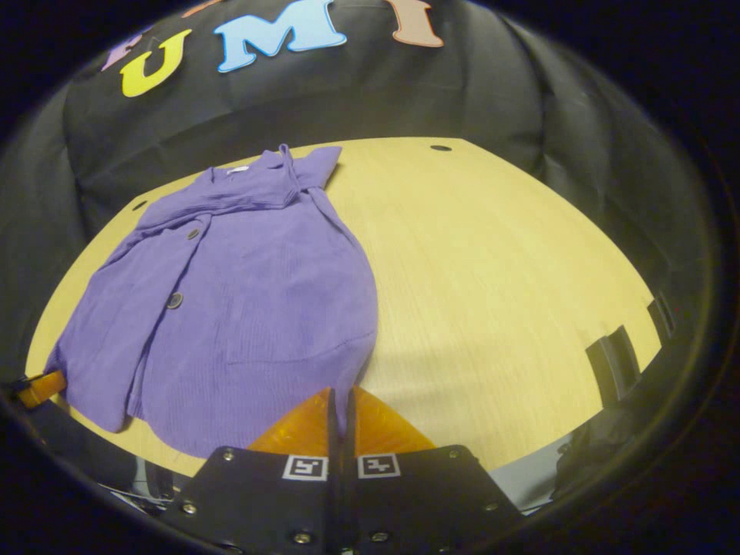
line length the surface at (484, 312) to the surface at (216, 276) (millimeters)	243
viewer distance to the surface at (146, 376) (millimeters)	126
the surface at (493, 250) distance from the surface at (191, 448) (millimeters)	324
